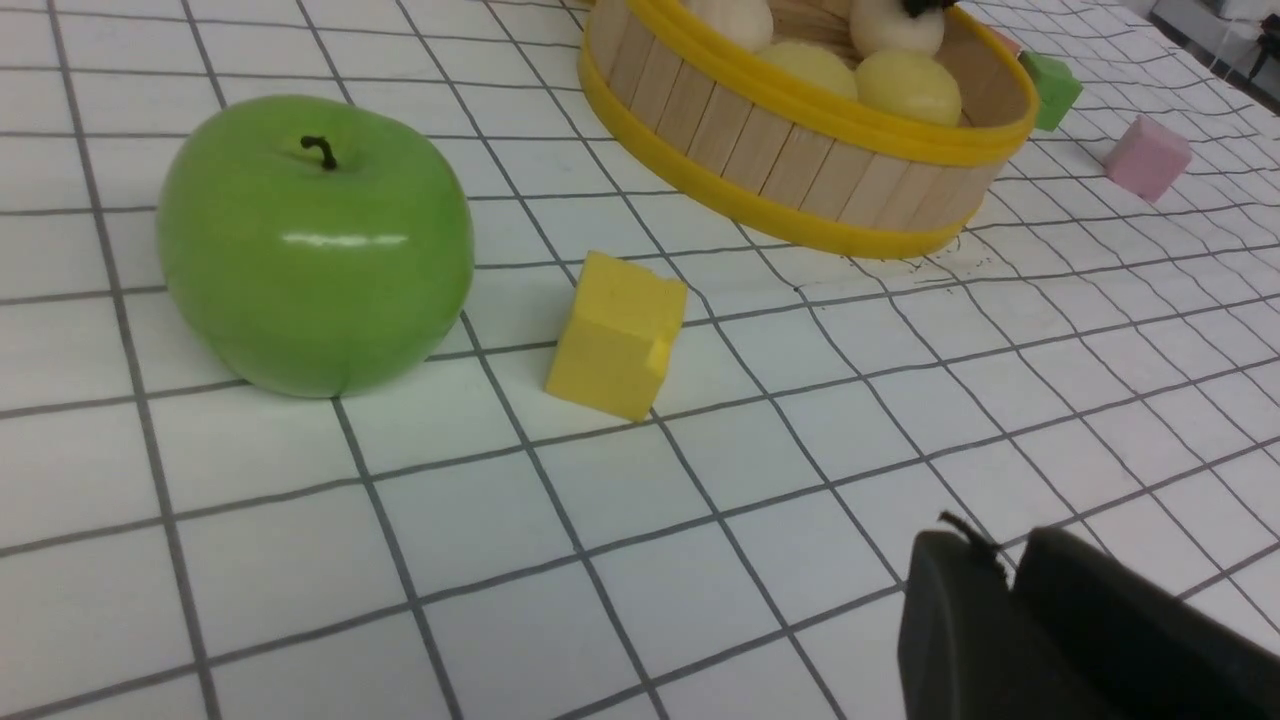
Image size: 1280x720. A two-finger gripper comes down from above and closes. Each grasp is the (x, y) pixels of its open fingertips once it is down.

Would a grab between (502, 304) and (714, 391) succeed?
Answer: Yes

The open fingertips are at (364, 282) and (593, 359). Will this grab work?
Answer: No

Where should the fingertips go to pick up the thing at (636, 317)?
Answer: [[524, 325], [688, 381]]

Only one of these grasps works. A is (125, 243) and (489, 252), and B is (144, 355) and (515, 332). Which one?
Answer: A

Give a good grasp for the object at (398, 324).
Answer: [[128, 220], [494, 272]]

